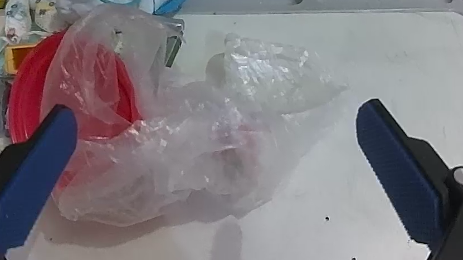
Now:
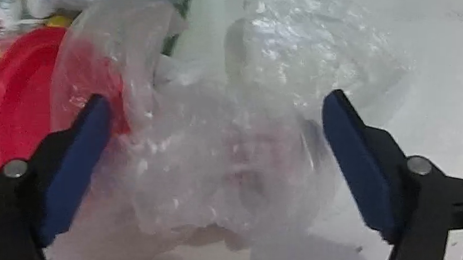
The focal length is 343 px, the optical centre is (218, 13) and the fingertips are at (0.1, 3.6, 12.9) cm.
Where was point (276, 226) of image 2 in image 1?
[248, 193]
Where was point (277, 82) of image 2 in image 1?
[247, 97]
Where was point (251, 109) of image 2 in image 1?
[237, 106]
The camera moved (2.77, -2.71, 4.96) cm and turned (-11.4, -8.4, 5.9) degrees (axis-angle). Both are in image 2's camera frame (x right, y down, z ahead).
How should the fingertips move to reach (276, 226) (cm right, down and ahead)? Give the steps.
Same point in image 1: (248, 193)
Lens distortion: large, but it has little effect on this depth
With the camera's turn undone = (248, 193) rotated by (11.4, 8.4, -5.9) degrees = (310, 110)
Disparity in y = 110 − 226 = -116 px
Pixels from centre = 110 − 13 = 97 px
Depth = (focal length × move down − pixels from centre × move ahead) ÷ disparity = (343 × (-2.71) − 97 × 4.96) ÷ (-116) = (-929.53 − 481.12) ÷ (-116) = -1410.65 ÷ (-116) = 12.2 cm
Right of the camera ≈ 2.4 cm
Down from the camera ≈ 8.9 cm
Offset = (right, down, depth) − fingertips = (2.4, 8.9, 12.2) − (0.1, 3.6, 12.9) = (2.3, 5.3, -0.7) cm
Between the fingers? no
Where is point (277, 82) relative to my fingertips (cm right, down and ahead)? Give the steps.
Same point in image 1: (247, 97)
Lens distortion: small
With the camera's turn undone = (247, 97) rotated by (11.4, 8.4, -5.9) degrees = (302, 22)
Disparity in y = 22 − 82 = -60 px
Pixels from centre = 22 − 13 = 9 px
Depth = (focal length × move down − pixels from centre × move ahead) ÷ disparity = (343 × (-2.71) − 9 × 4.96) ÷ (-60) = (-929.53 − 44.64) ÷ (-60) = -974.17 ÷ (-60) = 16.2 cm
Right of the camera = (x − centre x) × depth ÷ focal length = (277 − 218) × 16.2 ÷ 343 = 2.8 cm
Down from the camera = (y − centre y) × depth ÷ focal length = (82 − 13) × 16.2 ÷ 343 = 3.3 cm
Offset = (right, down, depth) − fingertips = (2.8, 3.3, 16.2) − (0.1, 3.6, 12.9) = (2.7, -0.3, 3.3) cm
Between the fingers? no
